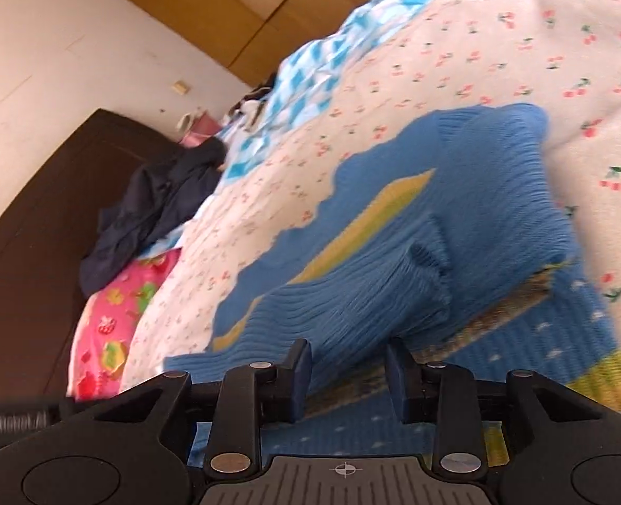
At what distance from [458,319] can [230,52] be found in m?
2.45

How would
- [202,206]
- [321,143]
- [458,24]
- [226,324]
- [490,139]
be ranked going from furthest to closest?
1. [202,206]
2. [321,143]
3. [226,324]
4. [458,24]
5. [490,139]

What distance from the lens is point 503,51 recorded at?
0.24 metres

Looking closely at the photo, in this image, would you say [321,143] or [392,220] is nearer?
[392,220]

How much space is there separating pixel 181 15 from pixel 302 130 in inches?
80.45

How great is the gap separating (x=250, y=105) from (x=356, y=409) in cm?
119.1

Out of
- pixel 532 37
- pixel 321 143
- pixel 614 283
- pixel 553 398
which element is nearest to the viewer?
pixel 553 398

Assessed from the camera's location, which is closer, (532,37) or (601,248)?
(601,248)

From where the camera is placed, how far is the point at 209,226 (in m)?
0.71

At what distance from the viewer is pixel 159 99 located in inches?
70.23

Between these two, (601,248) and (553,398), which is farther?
(601,248)

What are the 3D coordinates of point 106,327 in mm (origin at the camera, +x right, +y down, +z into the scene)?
(-422, 151, 721)

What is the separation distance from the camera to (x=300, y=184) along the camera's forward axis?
1.396 ft

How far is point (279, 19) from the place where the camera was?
1967mm

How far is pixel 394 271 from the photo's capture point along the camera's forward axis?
140mm

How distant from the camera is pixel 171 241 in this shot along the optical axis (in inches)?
36.01

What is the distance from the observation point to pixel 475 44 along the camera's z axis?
27.0 centimetres

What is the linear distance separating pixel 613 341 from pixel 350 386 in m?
0.13

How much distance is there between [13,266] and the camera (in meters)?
0.96

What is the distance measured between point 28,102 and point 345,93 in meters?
1.57

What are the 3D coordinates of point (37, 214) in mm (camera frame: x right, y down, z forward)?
(-918, -125, 1077)

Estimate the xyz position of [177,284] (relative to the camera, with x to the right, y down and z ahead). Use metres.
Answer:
(-0.239, 0.056, 0.676)

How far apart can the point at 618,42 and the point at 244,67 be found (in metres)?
2.41
